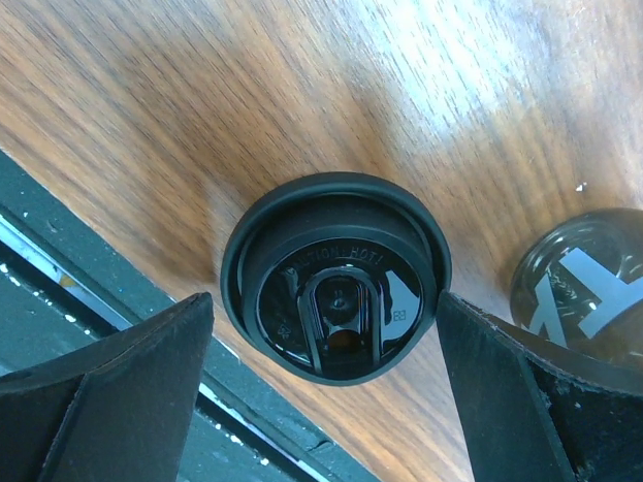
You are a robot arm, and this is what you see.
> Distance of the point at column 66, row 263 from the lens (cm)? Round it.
16
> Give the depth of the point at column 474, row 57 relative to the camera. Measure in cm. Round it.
13
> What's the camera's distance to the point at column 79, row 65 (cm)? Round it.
12
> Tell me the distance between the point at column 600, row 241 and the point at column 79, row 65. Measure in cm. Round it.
18
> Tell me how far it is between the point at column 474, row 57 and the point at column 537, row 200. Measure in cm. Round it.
6
